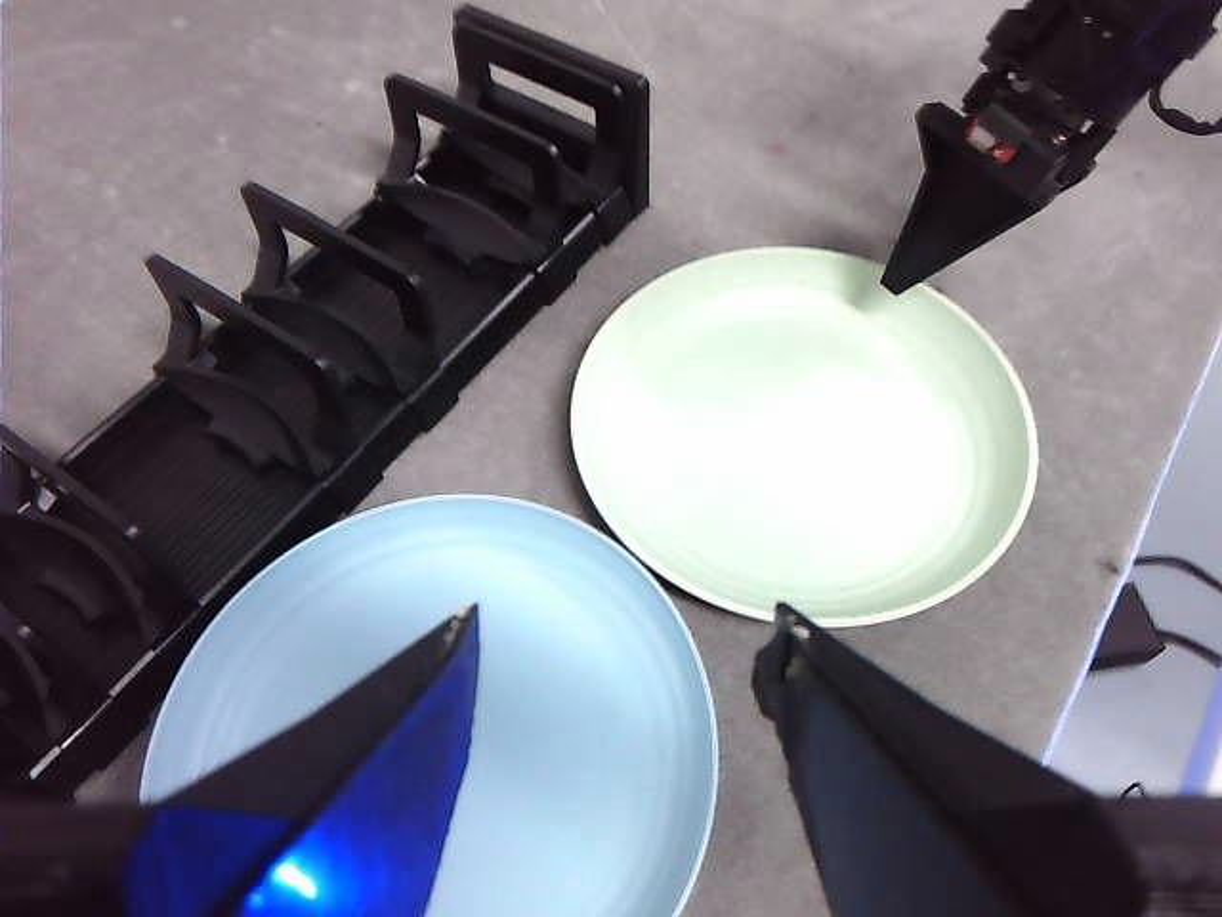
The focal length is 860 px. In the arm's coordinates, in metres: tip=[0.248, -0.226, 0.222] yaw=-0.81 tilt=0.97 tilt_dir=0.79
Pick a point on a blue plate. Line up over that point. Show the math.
Blue plate: at (583, 816)
Where the gripper would land: (657, 874)
Offset right in the picture ≈ -0.026 m
Offset up in the picture ≈ 0.021 m
Picture right, in the arm's axes = (cos(yaw), sin(yaw)) = (cos(-0.81), sin(-0.81)) = (0.689, -0.724)
Picture up, in the arm's axes = (-sin(yaw), cos(yaw)) = (0.724, 0.689)
Move = offset right × picture right + offset up × picture up = -0.026 × (0.689, -0.724) + 0.021 × (0.724, 0.689) = (-0.003, 0.033) m
Goal = tip + move = (0.248, -0.226) + (-0.003, 0.033) = (0.245, -0.193) m
Distance to move = √((-0.003)² + 0.033²) = 0.033 m
Lined up before the move (within 0.02 m)? 0.033 ≥ 0.02, so no
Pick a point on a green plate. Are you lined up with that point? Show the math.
Green plate: at (808, 438)
Where the gripper would land: (657, 874)
Offset right in the picture ≈ 0.074 m
Offset up in the picture ≈ 0.181 m
Picture right, in the arm's axes = (cos(yaw), sin(yaw)) = (cos(-0.81), sin(-0.81)) = (0.689, -0.724)
Picture up, in the arm's axes = (-sin(yaw), cos(yaw)) = (0.724, 0.689)
Move = offset right × picture right + offset up × picture up = 0.074 × (0.689, -0.724) + 0.181 × (0.724, 0.689) = (0.182, 0.071) m
Goal = tip + move = (0.248, -0.226) + (0.182, 0.071) = (0.430, -0.155) m
Distance to move = √(0.182² + 0.071²) = 0.195 m
Lined up (within 0.02 m)? 0.195 ≥ 0.02, so no
